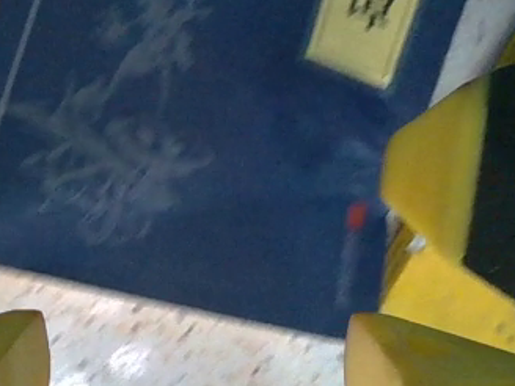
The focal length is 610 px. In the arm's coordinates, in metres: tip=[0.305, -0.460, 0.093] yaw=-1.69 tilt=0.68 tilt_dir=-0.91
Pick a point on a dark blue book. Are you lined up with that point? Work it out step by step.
Dark blue book: at (203, 60)
Where the gripper would land if it went straight down: (62, 255)
Error right in the image ~ 0.038 m
Error up in the image ~ 0.050 m
Image right, in the arm's axes = (cos(yaw), sin(yaw)) = (cos(-1.69), sin(-1.69)) = (-0.119, -0.993)
Image up, in the arm's axes = (-sin(yaw), cos(yaw)) = (0.993, -0.119)
Move = error right * image right + error up * image up = 0.038 * (-0.119, -0.993) + 0.050 * (0.993, -0.119) = (0.045, -0.044) m
Goal = tip + move = (0.305, -0.460) + (0.045, -0.044) = (0.350, -0.504) m
Distance to move = sqrt(0.045**2 + (-0.044)**2) = 0.063 m
Lined up (within 0.02 m)? 0.063 >= 0.02, so no
